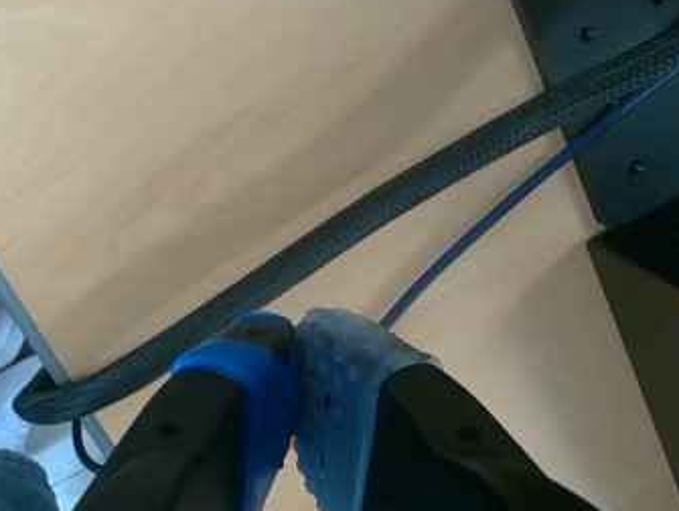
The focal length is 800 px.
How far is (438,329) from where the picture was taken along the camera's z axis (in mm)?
374

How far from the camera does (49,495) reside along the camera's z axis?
39.86 inches

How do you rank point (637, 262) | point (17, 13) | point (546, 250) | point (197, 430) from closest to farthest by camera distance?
point (197, 430) → point (17, 13) → point (637, 262) → point (546, 250)

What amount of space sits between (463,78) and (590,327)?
13.1cm

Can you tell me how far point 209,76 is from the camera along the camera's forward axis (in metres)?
0.327

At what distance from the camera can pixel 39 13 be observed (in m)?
0.309

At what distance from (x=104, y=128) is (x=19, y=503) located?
80.0 centimetres

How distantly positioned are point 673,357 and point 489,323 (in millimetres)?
76

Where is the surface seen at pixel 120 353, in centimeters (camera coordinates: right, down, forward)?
(-9.8, 4.4, 34.8)

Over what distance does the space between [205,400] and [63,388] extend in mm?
268

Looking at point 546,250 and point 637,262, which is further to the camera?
point 546,250

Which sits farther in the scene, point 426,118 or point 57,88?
point 426,118

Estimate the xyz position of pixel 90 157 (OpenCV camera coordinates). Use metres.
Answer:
(-0.104, -0.041, 0.325)

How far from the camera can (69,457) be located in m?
1.099

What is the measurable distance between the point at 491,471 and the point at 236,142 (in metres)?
0.267

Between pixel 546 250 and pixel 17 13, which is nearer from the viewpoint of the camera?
pixel 17 13

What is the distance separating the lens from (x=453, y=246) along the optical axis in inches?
14.29

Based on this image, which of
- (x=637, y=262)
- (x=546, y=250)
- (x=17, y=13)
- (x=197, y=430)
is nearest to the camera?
(x=197, y=430)

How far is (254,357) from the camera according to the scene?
0.357 feet

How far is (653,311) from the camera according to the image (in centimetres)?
33.9

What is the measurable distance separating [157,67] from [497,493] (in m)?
0.277

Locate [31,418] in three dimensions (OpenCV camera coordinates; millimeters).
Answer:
(-141, 75, 347)

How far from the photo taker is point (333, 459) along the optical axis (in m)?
0.116
